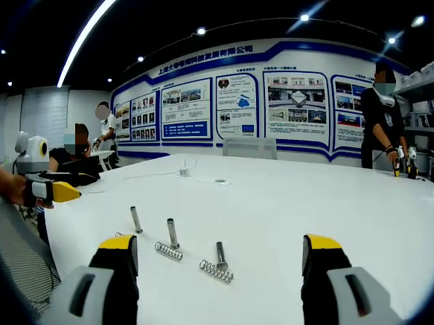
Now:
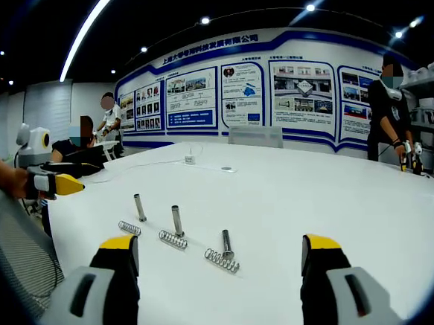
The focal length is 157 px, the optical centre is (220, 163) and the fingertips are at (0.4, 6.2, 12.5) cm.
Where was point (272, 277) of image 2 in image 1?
[265, 287]
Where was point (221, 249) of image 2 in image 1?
[215, 260]
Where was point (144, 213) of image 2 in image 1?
[140, 225]
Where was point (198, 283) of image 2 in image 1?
[193, 293]
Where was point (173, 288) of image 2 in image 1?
[169, 297]
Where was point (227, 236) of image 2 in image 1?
[221, 248]
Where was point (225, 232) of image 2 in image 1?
[219, 244]
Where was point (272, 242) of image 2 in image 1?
[266, 253]
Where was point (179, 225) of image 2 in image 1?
[175, 237]
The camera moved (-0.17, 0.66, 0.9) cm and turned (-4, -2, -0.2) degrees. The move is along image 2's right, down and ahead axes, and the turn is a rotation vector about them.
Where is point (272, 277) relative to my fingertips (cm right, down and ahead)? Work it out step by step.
Match in image 1: (265, 287)
Lens distortion: too large to triangulate
Depth ~ 15.4 cm
Right of the camera ~ 6.6 cm
Down from the camera ~ 14.6 cm
From the fingertips = (right, down, depth) - fingertips = (6.6, 14.6, 15.4) - (0.4, 6.2, 12.5) = (6.2, 8.4, 2.9) cm
Would closing now pinch that exact spot? no
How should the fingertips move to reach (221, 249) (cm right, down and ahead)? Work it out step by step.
Match in image 1: (215, 260)
Lens distortion: too large to triangulate
Depth ~ 21.3 cm
Right of the camera ~ 0.1 cm
Down from the camera ~ 13.0 cm
From the fingertips = (right, down, depth) - fingertips = (0.1, 13.0, 21.3) - (0.4, 6.2, 12.5) = (-0.3, 6.8, 8.8) cm
Would closing now pinch that exact spot? no
